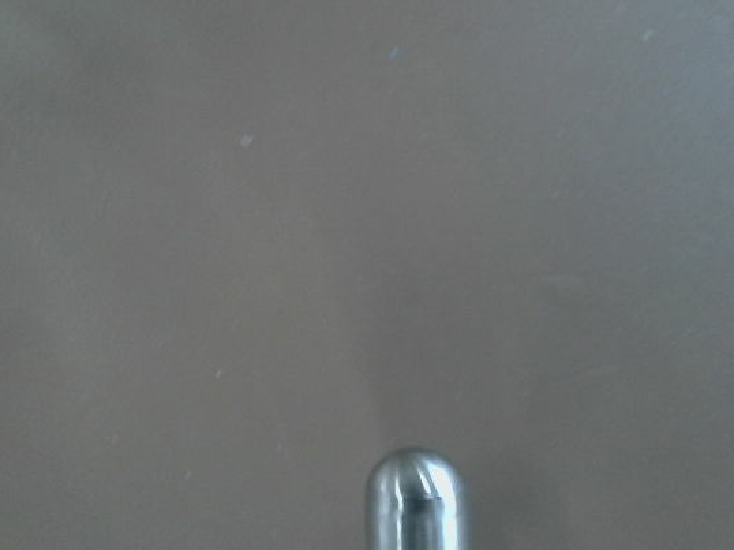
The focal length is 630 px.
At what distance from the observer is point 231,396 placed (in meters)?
0.186

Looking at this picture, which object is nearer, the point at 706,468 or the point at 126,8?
the point at 706,468

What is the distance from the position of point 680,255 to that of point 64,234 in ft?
0.606

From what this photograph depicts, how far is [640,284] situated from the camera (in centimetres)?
18.7

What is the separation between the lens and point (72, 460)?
0.185 meters

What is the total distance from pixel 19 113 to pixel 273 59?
3.17 inches

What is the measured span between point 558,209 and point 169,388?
12.7cm

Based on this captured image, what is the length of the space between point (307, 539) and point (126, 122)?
136 mm

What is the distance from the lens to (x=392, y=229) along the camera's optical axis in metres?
0.191

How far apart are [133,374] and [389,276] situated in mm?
81

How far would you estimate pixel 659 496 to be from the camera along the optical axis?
179 mm

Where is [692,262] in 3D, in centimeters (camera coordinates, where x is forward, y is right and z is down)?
(18.7, 9.7, -0.4)

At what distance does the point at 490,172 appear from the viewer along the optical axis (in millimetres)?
192

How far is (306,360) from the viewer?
0.186m

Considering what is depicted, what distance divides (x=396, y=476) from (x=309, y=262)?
66mm

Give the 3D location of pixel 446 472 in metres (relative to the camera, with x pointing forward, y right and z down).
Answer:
(0.181, 0.023, 0.056)

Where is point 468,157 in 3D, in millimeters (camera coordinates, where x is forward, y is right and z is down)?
(193, 31, -36)

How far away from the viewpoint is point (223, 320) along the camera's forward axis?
188mm

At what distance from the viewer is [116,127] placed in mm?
196
